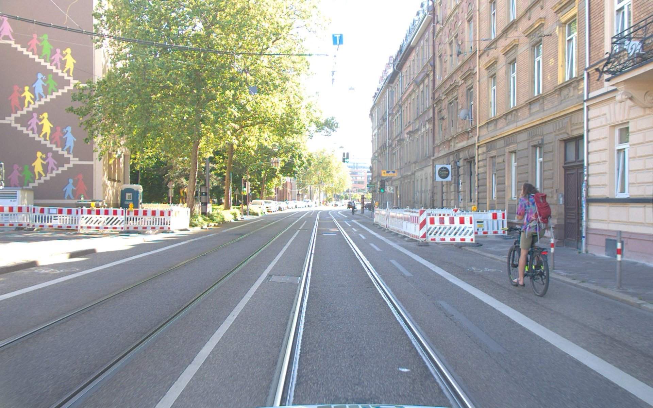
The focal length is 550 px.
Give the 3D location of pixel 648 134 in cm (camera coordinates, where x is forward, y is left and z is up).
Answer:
(1310, -756, 150)

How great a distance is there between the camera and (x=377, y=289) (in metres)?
9.51

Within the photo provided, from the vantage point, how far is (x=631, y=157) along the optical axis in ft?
45.8

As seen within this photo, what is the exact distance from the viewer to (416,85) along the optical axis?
45040mm

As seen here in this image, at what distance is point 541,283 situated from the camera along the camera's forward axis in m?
9.46

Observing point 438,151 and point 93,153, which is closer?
point 93,153

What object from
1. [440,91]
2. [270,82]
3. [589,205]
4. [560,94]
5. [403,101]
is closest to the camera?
[589,205]

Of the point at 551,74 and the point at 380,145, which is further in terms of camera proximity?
the point at 380,145

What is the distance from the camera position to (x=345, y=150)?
48213 mm

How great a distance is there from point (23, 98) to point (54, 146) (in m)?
2.99

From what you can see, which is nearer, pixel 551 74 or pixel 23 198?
pixel 551 74

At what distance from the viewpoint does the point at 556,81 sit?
59.6ft

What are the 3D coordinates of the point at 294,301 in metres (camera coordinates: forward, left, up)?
(8.40, 0.57, -1.47)

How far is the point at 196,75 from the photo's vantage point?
30.3 meters

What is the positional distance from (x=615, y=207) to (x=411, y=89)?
33.4 metres

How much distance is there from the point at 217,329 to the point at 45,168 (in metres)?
28.8

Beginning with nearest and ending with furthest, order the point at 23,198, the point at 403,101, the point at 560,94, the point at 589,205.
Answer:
the point at 589,205 → the point at 560,94 → the point at 23,198 → the point at 403,101

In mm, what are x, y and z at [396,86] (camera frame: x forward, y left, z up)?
(57716, -6730, 11488)

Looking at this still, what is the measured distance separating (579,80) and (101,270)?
1428 cm

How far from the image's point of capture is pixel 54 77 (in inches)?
1225

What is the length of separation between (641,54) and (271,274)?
9648 mm

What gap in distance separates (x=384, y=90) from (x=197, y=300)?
61.4 m

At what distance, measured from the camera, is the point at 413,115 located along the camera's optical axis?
47268mm
